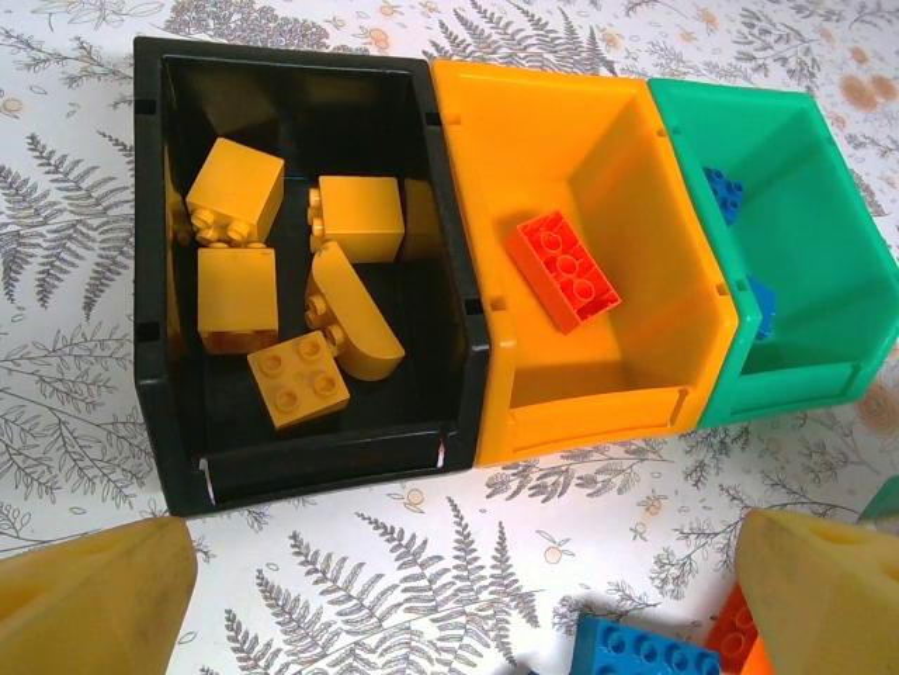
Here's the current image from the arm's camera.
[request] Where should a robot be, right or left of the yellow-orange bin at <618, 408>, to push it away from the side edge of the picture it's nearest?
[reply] right
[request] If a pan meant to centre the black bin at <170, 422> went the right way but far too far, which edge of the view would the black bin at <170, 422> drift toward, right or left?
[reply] right
